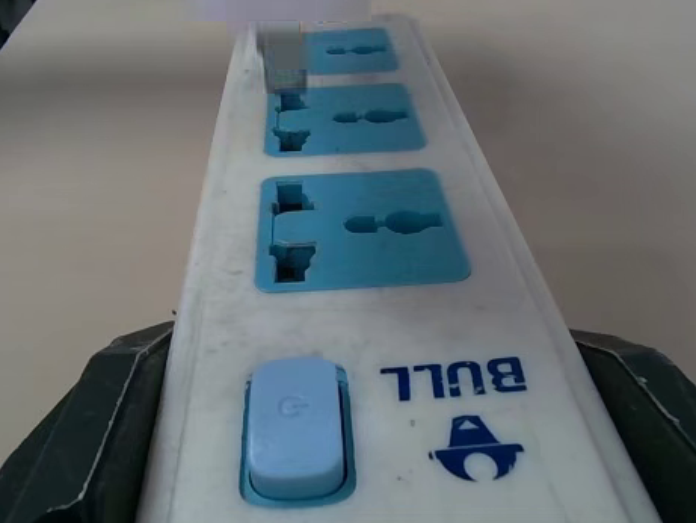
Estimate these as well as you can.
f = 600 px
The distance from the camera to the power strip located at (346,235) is 93 mm.
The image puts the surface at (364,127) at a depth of 118 mm.
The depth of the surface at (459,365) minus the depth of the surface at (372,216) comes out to -23 mm.
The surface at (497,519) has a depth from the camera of 61 mm.
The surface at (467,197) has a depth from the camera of 99 mm.
